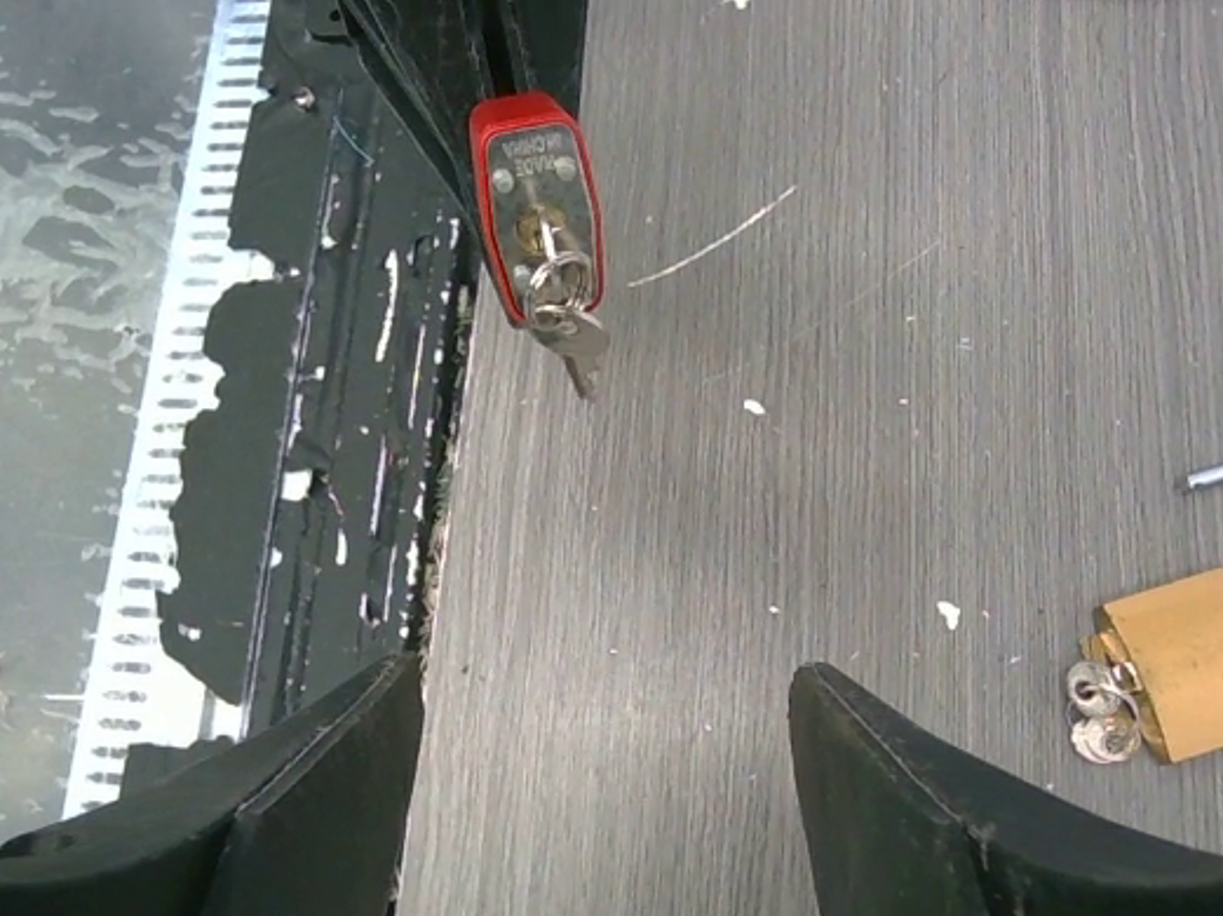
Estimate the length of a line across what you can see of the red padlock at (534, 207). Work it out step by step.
True span: about 1.9 cm
Opposite edges: (482, 215), (596, 199)
Apparent span = sqrt((596 - 482)^2 + (215 - 199)^2) = 115 px
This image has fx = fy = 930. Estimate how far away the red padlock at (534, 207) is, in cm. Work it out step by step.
Distance from the camera = focal length * true span / apparent span = 930 * 1.9 / 115 = 15.4 cm
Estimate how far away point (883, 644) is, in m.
0.33
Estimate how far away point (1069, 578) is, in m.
0.33
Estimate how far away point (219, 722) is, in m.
0.35
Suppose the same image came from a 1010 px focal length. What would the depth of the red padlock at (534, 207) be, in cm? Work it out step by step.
Distance from the camera = focal length * true span / apparent span = 1010 * 1.9 / 115 = 16.7 cm
